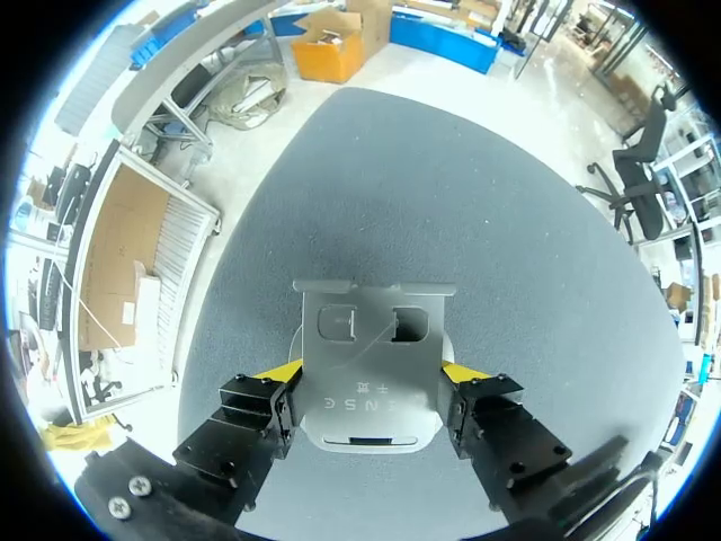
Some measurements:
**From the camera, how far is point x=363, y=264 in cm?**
17.3

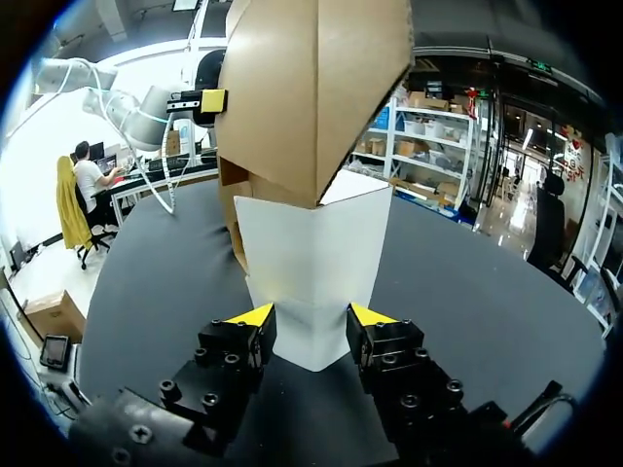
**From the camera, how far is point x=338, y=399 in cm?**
11.0

